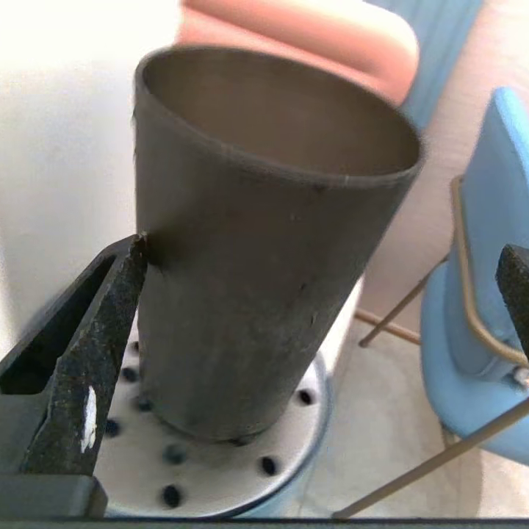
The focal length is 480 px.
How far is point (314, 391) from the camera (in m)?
0.216
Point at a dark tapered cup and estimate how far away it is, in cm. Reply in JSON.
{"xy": [250, 279], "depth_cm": 13.0}
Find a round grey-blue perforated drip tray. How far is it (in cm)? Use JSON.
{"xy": [222, 477], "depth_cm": 18.1}
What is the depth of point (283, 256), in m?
0.124
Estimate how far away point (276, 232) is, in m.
0.118
